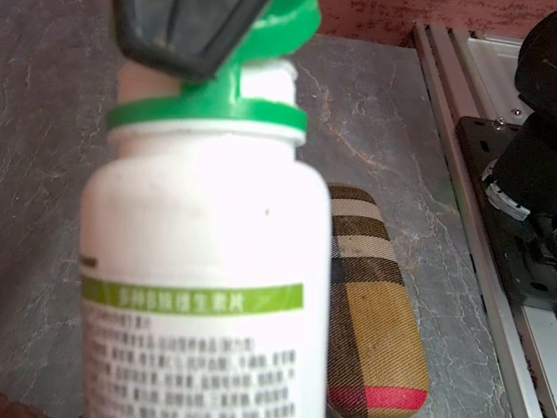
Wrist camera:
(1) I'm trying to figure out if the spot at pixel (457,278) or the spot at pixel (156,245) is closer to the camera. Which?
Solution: The spot at pixel (156,245).
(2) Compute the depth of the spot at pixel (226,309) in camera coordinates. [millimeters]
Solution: 63 millimeters.
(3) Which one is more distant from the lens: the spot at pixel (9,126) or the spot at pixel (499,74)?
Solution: The spot at pixel (499,74).
